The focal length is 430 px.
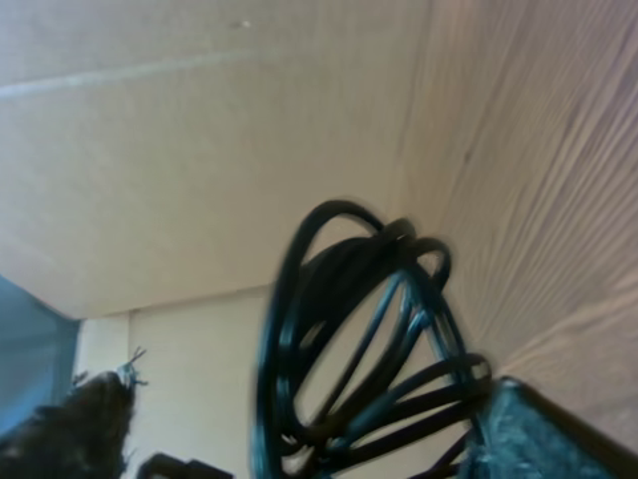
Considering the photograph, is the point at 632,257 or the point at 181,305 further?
the point at 181,305

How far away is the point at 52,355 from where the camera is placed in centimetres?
108.6

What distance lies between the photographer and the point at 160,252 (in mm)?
859

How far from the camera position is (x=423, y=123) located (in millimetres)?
606

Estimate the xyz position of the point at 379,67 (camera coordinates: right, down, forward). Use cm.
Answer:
(8.1, -23.1, 57.8)

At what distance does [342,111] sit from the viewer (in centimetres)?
63.3

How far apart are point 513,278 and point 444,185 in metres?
0.172

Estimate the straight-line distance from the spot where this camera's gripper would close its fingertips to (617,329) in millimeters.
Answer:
331

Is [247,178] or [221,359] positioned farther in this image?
[221,359]

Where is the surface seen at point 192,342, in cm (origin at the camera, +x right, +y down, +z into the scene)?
(-33.5, 27.2, 114.0)

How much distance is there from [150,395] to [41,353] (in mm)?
286

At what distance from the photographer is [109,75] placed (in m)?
0.506

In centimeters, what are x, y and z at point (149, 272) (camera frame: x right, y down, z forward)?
(-36.0, 6.9, 91.8)

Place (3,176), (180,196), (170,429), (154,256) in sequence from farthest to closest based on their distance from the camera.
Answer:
(170,429) > (154,256) > (180,196) > (3,176)

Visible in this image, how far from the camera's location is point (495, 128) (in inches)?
17.14

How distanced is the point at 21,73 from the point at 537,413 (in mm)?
594

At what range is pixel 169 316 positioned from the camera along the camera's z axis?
117.9 cm

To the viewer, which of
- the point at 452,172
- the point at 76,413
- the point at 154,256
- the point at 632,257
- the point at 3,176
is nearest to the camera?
the point at 76,413

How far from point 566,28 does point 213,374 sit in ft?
3.387

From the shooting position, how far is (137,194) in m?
0.697

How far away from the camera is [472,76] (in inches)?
17.85

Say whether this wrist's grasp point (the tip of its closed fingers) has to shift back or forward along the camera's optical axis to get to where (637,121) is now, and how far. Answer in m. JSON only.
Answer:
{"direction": "forward", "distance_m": 0.179}

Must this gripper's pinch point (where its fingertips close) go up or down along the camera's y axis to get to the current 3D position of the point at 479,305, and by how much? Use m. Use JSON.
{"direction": "down", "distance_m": 0.051}

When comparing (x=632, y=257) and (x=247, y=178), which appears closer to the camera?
(x=632, y=257)

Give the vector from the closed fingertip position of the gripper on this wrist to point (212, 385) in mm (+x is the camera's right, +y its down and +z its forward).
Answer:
(-269, 332, 992)

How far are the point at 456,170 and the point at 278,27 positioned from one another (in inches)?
10.83

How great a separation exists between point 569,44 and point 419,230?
427 mm
